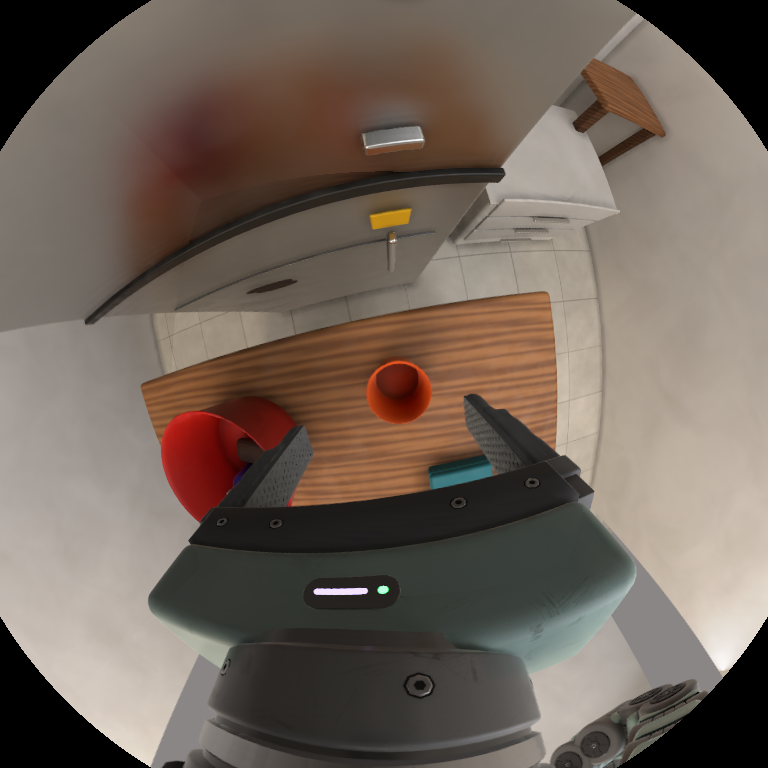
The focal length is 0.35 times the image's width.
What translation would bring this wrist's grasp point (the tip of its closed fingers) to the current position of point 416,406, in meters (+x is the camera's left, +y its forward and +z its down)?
(-0.056, 0.290, 0.010)

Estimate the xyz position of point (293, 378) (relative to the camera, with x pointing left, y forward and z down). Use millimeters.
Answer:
(189, 545, -12)

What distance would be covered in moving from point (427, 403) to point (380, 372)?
13.6cm

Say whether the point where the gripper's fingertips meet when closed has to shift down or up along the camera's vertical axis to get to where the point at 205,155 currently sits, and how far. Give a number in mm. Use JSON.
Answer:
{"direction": "up", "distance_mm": 200}

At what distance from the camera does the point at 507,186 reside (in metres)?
0.647

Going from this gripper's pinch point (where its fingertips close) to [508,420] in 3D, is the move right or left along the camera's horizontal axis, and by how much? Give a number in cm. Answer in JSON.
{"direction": "right", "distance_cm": 6.1}

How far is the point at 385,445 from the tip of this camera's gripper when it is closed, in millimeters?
406

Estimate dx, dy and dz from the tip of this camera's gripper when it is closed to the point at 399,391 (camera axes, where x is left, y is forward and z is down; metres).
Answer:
(-0.030, 0.361, -0.015)

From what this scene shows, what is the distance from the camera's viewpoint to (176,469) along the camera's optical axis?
1.403ft

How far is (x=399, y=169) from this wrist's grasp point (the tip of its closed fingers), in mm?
260

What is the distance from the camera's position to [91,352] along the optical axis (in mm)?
812

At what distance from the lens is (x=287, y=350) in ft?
1.742

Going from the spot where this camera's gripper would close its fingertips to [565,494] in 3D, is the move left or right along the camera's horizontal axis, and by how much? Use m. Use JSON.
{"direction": "right", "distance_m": 0.044}

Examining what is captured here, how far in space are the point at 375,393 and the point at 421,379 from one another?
8.9 centimetres

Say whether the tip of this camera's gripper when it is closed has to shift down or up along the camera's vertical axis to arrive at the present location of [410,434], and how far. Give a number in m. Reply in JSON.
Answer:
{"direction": "down", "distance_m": 0.078}

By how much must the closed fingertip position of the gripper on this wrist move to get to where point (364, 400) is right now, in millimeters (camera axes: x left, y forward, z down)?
(41, 370, 4)

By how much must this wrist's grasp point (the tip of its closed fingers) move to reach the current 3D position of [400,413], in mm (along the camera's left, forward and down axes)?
(-28, 293, 23)

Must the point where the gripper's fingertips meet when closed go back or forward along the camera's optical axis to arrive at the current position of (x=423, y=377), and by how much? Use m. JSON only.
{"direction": "forward", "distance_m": 0.269}

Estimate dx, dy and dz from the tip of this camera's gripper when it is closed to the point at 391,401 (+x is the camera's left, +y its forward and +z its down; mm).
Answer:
(-14, 349, 5)

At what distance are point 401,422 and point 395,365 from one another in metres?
0.132
